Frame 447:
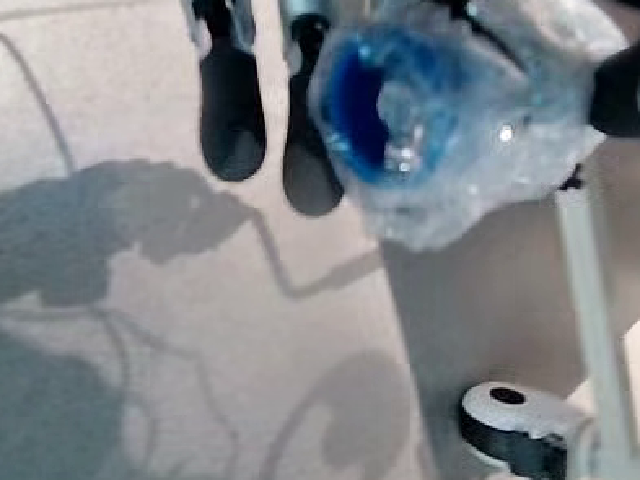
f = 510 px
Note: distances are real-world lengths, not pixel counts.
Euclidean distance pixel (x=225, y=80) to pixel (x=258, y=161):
2.7cm
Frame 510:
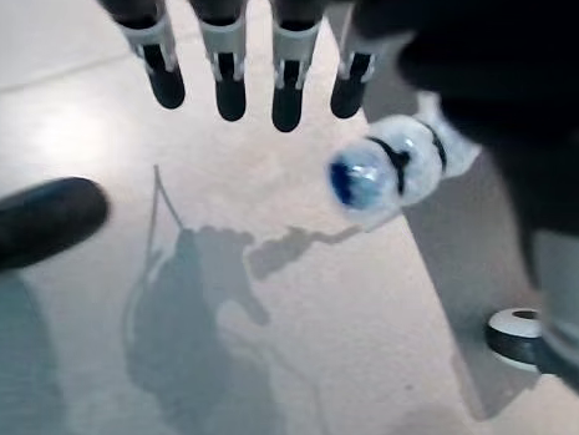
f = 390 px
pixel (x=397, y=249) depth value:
57.2cm
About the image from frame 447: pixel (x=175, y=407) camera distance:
47.8cm
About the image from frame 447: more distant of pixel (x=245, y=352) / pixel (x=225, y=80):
Pixel (x=245, y=352)
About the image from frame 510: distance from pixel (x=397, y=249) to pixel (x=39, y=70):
50.4cm
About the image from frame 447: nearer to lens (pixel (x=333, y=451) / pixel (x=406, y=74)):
Pixel (x=406, y=74)
